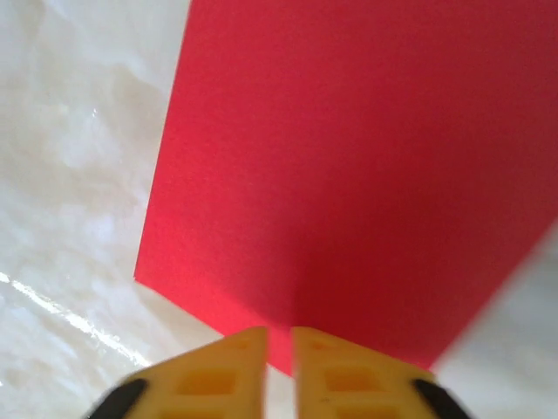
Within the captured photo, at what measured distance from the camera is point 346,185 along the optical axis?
0.08 metres

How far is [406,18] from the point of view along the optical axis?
68 mm

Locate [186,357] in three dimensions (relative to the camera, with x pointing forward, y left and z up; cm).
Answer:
(7.3, 2.0, -3.1)

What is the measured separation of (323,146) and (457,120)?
0.095 feet

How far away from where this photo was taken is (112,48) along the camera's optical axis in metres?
0.09

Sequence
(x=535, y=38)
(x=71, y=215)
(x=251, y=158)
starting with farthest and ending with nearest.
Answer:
1. (x=71, y=215)
2. (x=251, y=158)
3. (x=535, y=38)

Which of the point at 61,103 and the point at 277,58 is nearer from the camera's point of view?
the point at 277,58

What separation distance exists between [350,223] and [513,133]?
0.04 m

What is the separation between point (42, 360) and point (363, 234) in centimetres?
16.3

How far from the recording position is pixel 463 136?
7.3cm

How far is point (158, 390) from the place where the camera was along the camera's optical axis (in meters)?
0.06

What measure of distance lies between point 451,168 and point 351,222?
0.084 feet

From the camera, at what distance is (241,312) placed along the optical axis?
0.356ft

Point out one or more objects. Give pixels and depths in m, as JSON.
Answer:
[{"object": "sheet", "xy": [349, 175], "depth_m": 0.083}]

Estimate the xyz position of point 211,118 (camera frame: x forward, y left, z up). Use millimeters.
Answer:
(88, 17, 24)

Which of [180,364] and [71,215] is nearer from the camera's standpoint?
[180,364]

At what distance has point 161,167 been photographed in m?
0.10

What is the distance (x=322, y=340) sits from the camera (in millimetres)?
81
